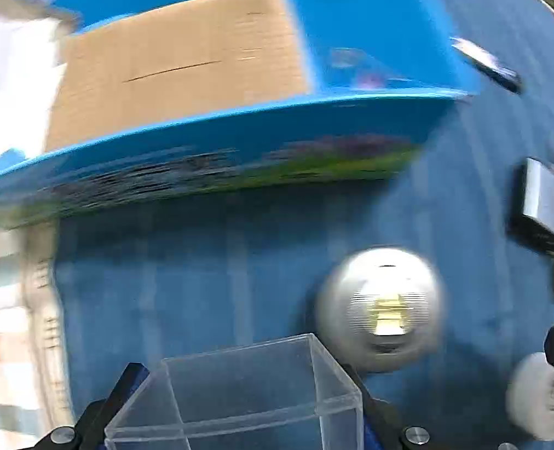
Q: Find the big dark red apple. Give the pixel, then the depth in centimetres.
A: not in this picture
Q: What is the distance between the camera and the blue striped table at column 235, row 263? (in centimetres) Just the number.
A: 25.9
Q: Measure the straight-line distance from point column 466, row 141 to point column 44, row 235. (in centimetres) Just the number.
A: 41.7
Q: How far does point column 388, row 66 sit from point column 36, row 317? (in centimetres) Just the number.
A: 36.6
